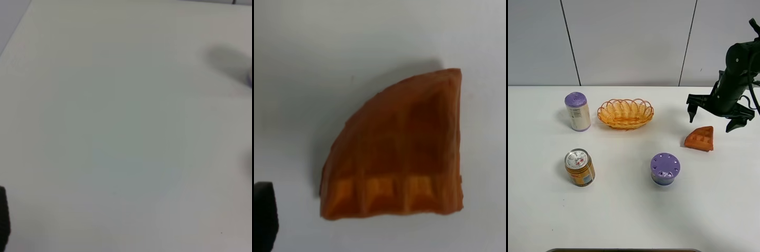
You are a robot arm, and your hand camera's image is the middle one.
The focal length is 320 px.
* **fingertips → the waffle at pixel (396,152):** 47 millimeters.
